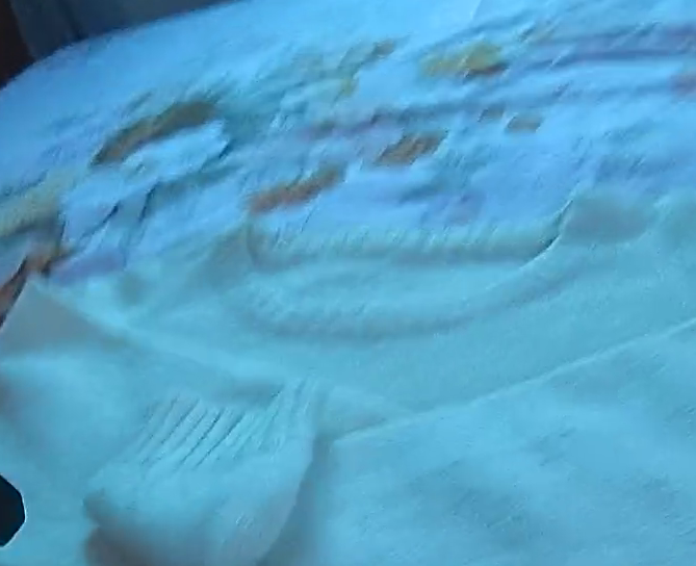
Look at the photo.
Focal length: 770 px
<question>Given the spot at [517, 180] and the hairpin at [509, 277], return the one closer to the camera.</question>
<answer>There isn't a hairpin in this view.</answer>
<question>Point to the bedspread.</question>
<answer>[444, 34]</answer>
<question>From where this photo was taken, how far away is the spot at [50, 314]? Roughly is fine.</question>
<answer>Around 364 mm</answer>
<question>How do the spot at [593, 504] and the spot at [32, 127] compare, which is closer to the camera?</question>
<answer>The spot at [593, 504]</answer>
